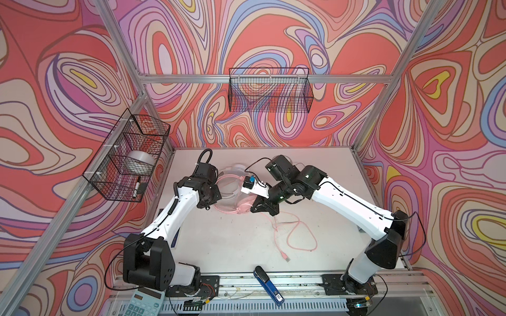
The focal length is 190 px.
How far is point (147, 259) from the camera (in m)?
0.448
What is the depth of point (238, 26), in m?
0.796
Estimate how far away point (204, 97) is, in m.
1.023
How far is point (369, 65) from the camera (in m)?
0.922
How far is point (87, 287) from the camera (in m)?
0.637
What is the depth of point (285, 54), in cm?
88.3
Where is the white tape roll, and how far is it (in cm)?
(135, 161), 70.9 cm
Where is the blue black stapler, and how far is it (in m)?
(275, 293), 0.694 m
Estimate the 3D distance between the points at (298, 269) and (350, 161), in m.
0.725
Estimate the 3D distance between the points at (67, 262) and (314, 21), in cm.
120.1
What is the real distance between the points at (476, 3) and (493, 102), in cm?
32.6
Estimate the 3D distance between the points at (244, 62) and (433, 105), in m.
0.788
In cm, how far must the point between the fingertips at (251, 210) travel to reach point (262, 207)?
4.0
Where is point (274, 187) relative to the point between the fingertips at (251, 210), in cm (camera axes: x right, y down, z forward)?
7.3, -8.8, -7.5
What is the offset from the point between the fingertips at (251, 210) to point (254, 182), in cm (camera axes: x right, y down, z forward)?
0.9, -10.6, -8.8
